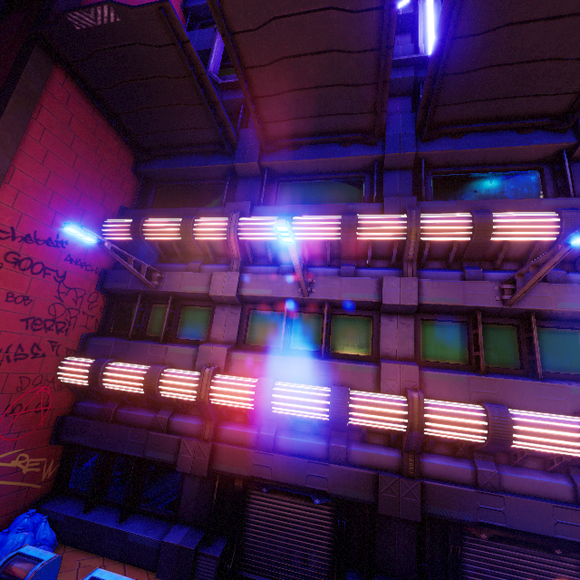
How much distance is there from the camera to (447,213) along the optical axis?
805 centimetres

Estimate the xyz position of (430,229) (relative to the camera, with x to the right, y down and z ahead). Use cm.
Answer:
(364, -156, 750)

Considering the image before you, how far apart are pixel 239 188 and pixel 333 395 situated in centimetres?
759

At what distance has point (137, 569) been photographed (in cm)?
705

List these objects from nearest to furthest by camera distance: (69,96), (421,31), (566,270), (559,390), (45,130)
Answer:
(559,390), (566,270), (45,130), (69,96), (421,31)

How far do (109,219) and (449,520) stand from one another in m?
12.7

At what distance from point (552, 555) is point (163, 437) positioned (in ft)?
30.3

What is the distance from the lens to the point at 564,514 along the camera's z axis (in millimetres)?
5777

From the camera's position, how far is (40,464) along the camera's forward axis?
823 cm

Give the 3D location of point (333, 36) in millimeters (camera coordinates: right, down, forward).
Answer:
(1035, -5967, 6832)

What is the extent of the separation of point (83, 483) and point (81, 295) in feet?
18.6

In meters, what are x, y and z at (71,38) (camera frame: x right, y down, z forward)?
(-5.64, -6.48, 7.48)

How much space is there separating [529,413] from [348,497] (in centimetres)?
428

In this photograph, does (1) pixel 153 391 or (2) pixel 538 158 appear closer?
(1) pixel 153 391

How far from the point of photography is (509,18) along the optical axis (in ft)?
20.2

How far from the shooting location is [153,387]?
304 inches

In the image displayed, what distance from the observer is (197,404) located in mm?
7473

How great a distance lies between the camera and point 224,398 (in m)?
7.37

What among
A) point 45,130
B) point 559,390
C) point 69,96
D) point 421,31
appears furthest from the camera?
point 421,31

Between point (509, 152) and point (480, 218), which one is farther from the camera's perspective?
point (509, 152)

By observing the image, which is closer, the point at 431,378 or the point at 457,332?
the point at 431,378

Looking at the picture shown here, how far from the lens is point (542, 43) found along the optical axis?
654 cm

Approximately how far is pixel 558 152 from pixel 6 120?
14.4 m
